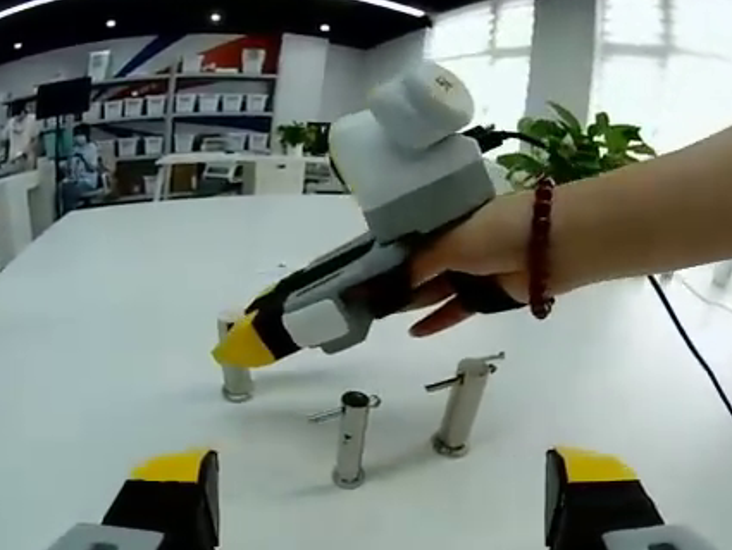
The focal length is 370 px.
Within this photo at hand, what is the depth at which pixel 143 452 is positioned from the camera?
0.18 meters

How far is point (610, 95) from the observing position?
6.612ft

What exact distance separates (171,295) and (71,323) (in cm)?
12.7

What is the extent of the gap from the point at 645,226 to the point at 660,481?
0.20 meters

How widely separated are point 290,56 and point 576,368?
5.96 meters

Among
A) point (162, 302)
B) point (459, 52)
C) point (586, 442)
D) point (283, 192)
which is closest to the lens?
point (586, 442)

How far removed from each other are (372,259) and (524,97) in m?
3.41

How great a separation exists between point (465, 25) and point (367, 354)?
4.42 meters

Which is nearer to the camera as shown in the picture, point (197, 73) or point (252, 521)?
point (252, 521)

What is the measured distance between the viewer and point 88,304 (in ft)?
1.09

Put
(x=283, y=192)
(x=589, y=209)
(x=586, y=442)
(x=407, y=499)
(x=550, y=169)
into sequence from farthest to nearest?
(x=283, y=192)
(x=550, y=169)
(x=586, y=442)
(x=407, y=499)
(x=589, y=209)

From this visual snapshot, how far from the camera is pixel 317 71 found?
5.14 m

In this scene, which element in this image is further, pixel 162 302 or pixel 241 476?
pixel 162 302

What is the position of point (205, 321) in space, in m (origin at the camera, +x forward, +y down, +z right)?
(0.341, 0.045, -0.161)

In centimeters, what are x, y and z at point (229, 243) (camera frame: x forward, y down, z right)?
(57.8, -5.3, -22.6)

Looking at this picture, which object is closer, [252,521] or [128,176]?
[252,521]

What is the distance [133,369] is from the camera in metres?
0.25

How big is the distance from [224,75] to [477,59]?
11.490 ft

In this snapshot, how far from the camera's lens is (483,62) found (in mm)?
3249

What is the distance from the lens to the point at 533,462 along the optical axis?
8.10 inches

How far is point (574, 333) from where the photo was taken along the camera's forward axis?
0.40m

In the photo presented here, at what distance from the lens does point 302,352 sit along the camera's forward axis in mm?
311

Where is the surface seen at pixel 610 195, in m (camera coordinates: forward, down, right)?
(0.140, -0.039, 0.114)
